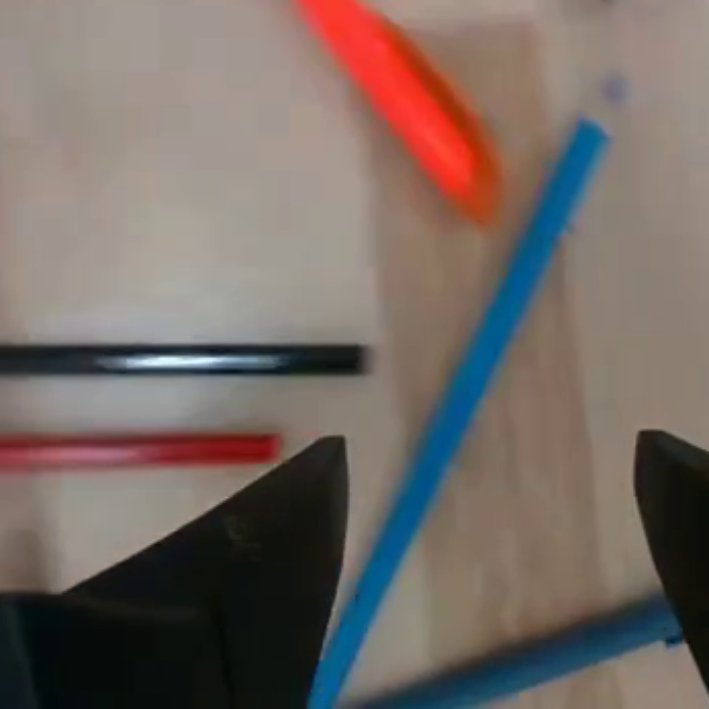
**Camera view: the red pencil @ <9, 454> left or right of the gripper?**
left

**Guess how far the orange marker @ <405, 86> is from the lens. Round it.**
~6 inches

**Would you say the blue pencil @ <564, 191> is less than 1 inch from the gripper's fingertips?**
no

**Is the orange marker @ <405, 86> located on the left relative to the gripper in this image?**
yes

**distance camera the red pencil @ <9, 454>
Round it.**
~6 inches

